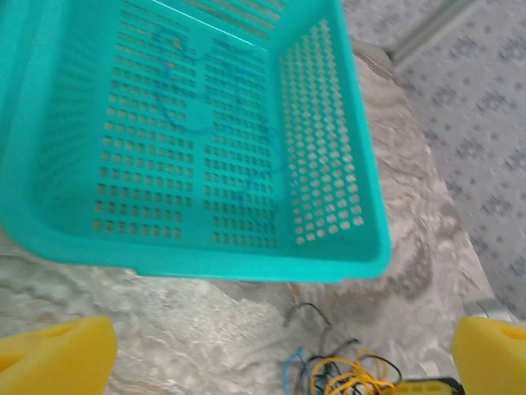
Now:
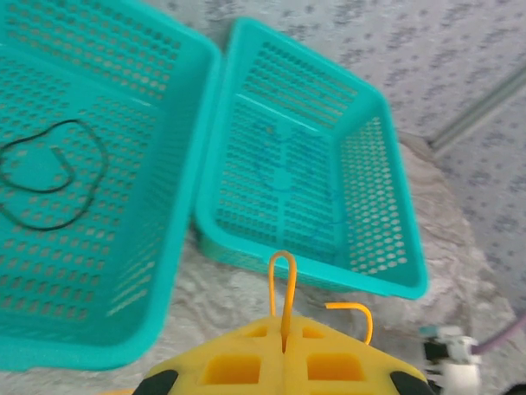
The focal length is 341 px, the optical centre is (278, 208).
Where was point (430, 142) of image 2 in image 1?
[390, 53]
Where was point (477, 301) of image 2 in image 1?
[438, 241]
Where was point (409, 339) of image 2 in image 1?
[366, 300]
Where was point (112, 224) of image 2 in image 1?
out of view
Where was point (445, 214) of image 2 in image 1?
[406, 142]
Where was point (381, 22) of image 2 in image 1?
out of view
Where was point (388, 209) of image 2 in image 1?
[340, 149]
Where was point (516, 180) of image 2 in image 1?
[485, 98]
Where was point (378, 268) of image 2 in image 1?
[328, 230]
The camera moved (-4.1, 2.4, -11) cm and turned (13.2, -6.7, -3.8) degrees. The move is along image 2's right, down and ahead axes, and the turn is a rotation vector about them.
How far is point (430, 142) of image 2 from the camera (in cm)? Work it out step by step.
Same point in image 1: (390, 53)
Lens distortion: small
With the camera's turn undone = (390, 53) rotated by (-13.2, 6.7, 3.8) degrees = (434, 144)
Parallax in x = 434 − 430 = 4 px, too small to triangulate
Depth ≈ 83.1 cm
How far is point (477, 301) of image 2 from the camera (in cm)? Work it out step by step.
Same point in image 1: (438, 241)
Lens distortion: small
With the camera's turn undone = (438, 241) rotated by (-13.2, 6.7, 3.8) degrees = (495, 342)
Parallax in y = 342 − 301 = 41 px
Pixels from centre = 342 − 208 = 134 px
Depth = (focal length × move down − pixels from centre × move ahead) ÷ parallax = (341 × 2.4 − 134 × (-11)) ÷ 41 = (818.4 − (-1474)) ÷ 41 = 2292.4 ÷ 41 = 55.9 cm
